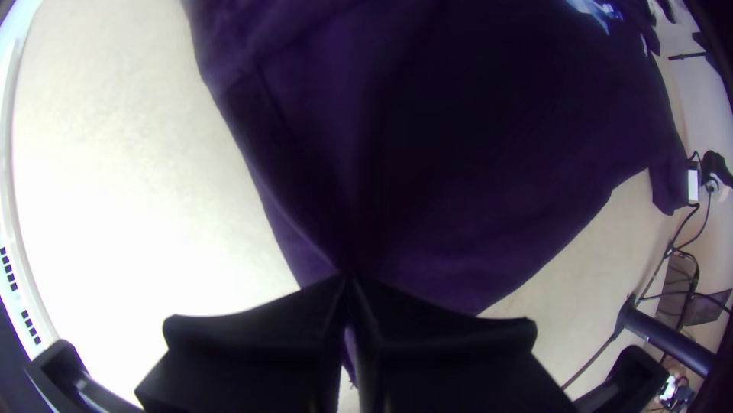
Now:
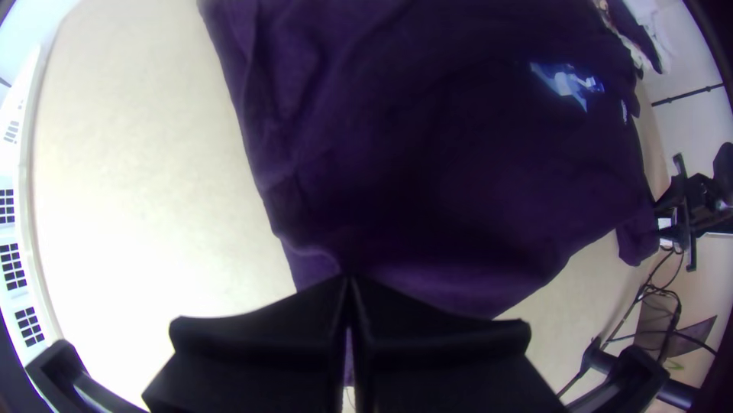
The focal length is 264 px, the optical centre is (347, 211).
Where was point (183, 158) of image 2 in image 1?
[137, 89]
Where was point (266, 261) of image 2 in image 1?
[231, 193]
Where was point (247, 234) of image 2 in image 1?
[205, 161]
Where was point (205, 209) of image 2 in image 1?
[158, 141]
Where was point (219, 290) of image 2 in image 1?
[179, 240]
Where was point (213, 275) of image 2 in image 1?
[171, 222]
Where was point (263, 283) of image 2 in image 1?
[228, 224]
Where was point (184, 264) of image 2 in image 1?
[140, 212]
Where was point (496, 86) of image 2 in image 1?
out of view
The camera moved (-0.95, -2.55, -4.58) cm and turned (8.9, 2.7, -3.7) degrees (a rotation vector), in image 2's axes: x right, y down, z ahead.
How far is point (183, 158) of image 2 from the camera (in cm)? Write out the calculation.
In image 1: (137, 89)
Lens distortion: too large to triangulate
Estimated depth ≈ 15.4 cm
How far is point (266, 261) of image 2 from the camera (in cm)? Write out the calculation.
In image 1: (231, 193)
Lens distortion: too large to triangulate
Estimated depth ≈ 16.0 cm
